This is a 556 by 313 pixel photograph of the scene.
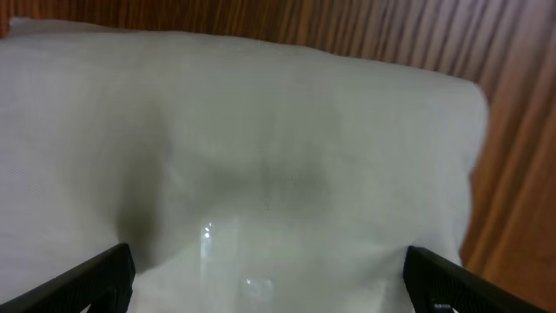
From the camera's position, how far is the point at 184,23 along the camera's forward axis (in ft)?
0.410

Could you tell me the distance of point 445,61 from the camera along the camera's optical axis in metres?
0.122

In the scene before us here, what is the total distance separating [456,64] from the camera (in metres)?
0.122

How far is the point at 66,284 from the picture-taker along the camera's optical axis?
6.5 cm

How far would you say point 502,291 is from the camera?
0.209ft

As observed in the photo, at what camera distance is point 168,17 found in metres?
0.125

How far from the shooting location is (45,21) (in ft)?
0.421

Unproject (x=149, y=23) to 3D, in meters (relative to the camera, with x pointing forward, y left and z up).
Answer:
(0.126, 0.057, 0.060)

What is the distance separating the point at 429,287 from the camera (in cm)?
8.1

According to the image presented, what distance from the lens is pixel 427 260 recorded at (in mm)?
83
